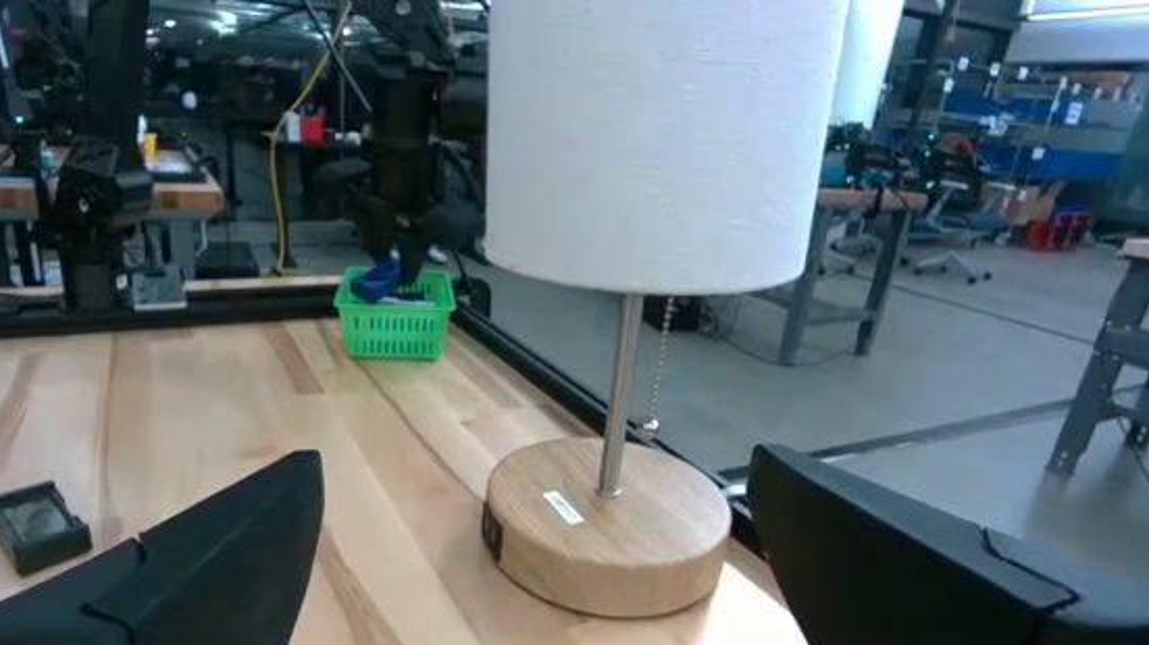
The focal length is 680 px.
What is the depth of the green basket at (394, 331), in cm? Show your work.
True size ≈ 10.1 cm
Edges: (339, 313), (448, 316)
Apparent size = √((448 − 339)² + (316 − 313)²) = 109 px
Distance = focal length × true size / apparent size = 680 × 10.1 / 109 = 63.0 cm
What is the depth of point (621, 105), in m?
0.254
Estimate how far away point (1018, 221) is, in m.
5.156
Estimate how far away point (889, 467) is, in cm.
239.6
